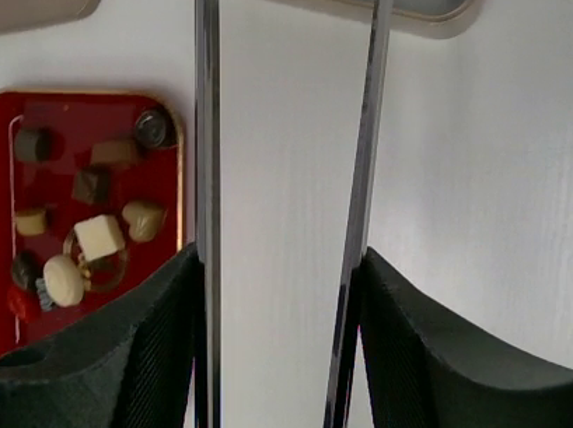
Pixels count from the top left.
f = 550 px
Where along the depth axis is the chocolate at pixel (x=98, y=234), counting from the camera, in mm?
Roughly 376 millimeters.

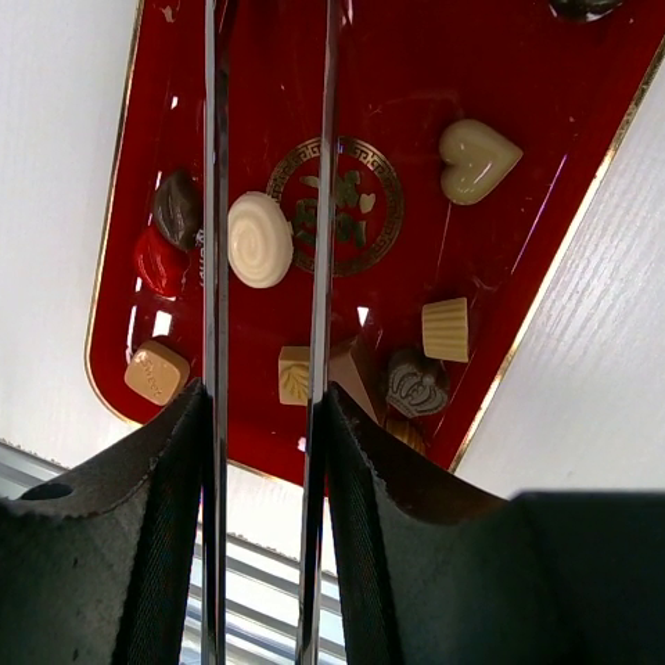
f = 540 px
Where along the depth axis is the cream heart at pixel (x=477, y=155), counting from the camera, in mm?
Roughly 185 millimeters.

